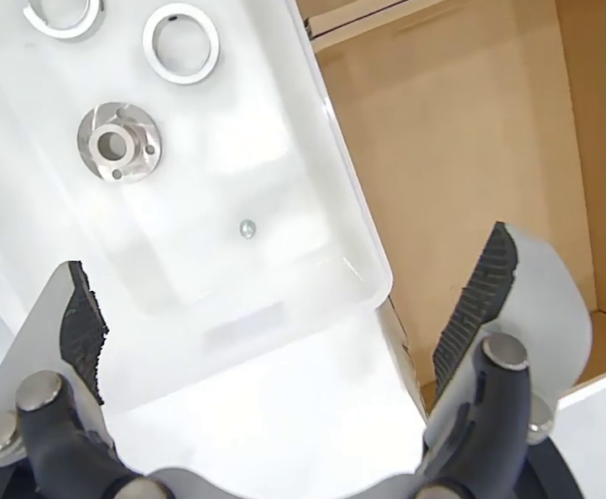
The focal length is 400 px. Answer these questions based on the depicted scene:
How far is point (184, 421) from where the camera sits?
0.370 m

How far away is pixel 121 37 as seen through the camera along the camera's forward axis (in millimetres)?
259

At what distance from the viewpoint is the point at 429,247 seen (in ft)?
1.119

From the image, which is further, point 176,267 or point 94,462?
point 176,267

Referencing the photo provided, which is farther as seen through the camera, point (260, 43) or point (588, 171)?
point (588, 171)

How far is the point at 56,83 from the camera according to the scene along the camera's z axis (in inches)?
10.36

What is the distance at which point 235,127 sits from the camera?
0.288 m

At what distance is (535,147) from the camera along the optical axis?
1.071 ft

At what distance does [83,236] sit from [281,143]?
164 mm

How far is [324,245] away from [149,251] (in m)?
0.136

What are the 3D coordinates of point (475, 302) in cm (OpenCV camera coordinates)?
(4.2, 1.3, 10.1)

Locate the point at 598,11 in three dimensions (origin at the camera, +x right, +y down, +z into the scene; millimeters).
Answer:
(205, -166, 266)

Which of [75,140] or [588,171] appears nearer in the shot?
[75,140]

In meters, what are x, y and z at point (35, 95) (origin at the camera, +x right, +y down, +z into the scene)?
(-0.183, -0.105, 0.264)

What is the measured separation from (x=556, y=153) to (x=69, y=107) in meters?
0.377

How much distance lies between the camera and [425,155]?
0.315 m

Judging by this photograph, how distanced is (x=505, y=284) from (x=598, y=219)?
1.074 feet

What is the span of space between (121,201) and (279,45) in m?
0.159

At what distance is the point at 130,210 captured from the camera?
299 millimetres

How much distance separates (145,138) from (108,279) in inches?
4.59

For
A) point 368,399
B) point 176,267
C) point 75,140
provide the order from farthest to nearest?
point 368,399, point 176,267, point 75,140

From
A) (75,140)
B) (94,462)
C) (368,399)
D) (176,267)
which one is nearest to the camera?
(94,462)

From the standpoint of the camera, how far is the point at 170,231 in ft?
1.012
